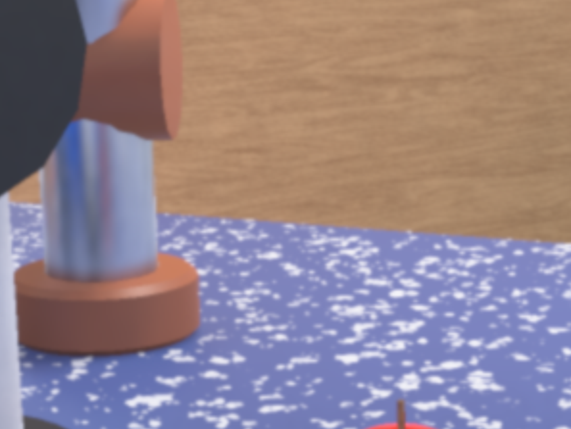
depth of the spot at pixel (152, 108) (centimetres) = 79.9
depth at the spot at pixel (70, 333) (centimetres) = 80.7
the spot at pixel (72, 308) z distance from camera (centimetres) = 80.5
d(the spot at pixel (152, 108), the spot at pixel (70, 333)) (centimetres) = 12.2
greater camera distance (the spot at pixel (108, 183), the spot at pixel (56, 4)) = spot at pixel (108, 183)
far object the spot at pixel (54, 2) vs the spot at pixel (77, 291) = spot at pixel (77, 291)
